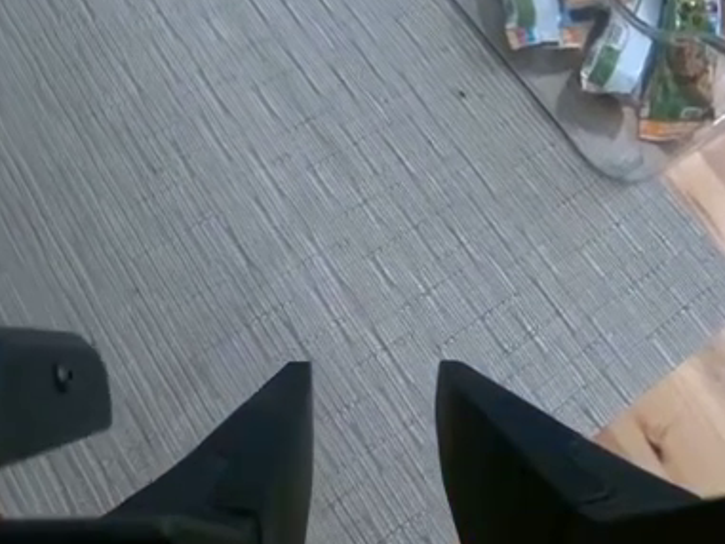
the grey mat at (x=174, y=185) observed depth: 0.30 m.
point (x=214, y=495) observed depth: 0.06 m.
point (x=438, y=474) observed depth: 0.28 m.
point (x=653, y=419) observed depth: 0.31 m.
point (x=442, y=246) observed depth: 0.32 m.
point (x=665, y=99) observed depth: 0.36 m.
